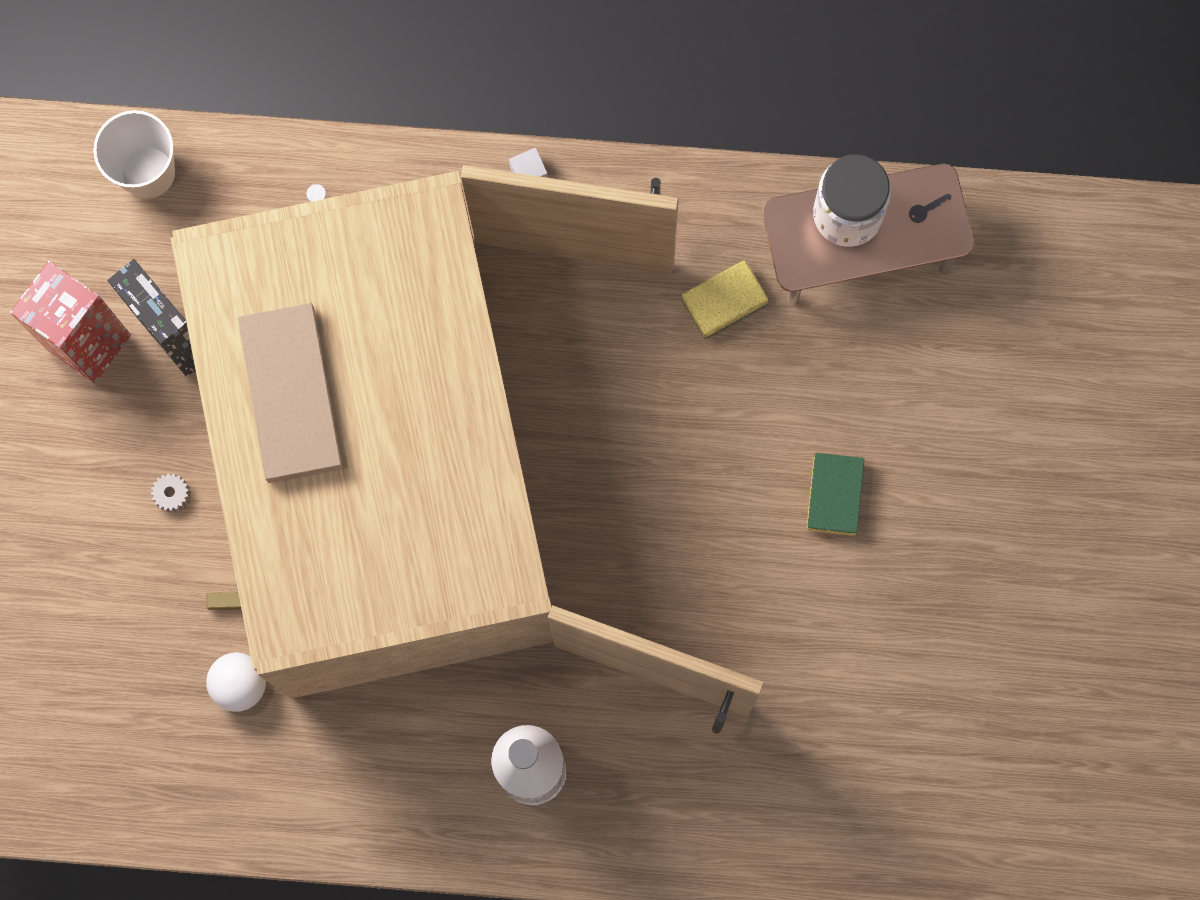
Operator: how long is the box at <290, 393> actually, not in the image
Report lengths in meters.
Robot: It's about 0.18 meters long.
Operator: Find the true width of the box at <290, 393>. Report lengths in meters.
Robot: Just about 0.08 meters.
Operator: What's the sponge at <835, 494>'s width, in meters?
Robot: Looks like 0.06 meters.
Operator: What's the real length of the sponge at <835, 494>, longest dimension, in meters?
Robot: Somewhere around 0.09 meters.
